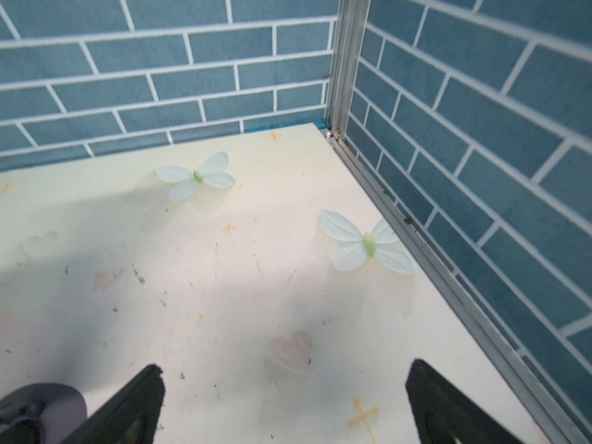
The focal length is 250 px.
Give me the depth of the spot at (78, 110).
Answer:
0.350 m.
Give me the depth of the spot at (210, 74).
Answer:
0.381 m.
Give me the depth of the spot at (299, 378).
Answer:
0.196 m.
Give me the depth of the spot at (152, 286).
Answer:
0.237 m.
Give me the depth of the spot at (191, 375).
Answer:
0.191 m.
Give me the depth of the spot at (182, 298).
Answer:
0.232 m.
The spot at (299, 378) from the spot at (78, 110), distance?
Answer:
0.444 m.
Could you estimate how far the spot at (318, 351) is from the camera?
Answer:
0.210 m.
